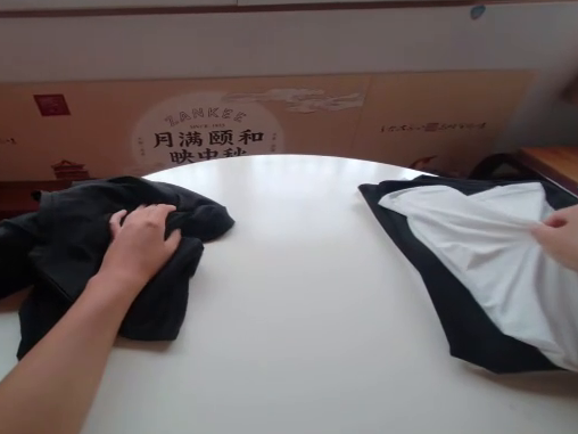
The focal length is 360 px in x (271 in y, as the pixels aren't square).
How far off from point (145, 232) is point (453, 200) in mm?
411

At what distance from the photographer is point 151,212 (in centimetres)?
43.0

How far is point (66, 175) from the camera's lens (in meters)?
1.355

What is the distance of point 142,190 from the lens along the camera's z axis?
0.492m

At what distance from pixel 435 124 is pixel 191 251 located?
1.378 m

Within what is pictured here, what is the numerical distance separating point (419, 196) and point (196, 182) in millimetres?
406

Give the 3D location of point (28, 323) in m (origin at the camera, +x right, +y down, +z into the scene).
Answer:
(-0.271, 0.148, 0.354)

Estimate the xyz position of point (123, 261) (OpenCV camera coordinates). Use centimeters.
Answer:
(-17.9, 6.4, 37.6)

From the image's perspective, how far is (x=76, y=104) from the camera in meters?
1.112

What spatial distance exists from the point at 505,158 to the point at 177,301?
1514 mm

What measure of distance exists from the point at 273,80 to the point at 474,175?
976mm

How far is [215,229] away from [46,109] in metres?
1.090

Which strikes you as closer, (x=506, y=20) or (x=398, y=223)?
(x=398, y=223)

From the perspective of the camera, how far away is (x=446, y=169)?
5.761 ft

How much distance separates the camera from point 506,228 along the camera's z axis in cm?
49.1

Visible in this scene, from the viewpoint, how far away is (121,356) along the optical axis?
1.127 ft

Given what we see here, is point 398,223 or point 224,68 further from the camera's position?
point 224,68

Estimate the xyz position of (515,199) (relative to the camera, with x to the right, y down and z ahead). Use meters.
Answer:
(0.286, -0.035, 0.536)

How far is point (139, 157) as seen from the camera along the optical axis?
4.423ft

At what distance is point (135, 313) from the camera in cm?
36.9
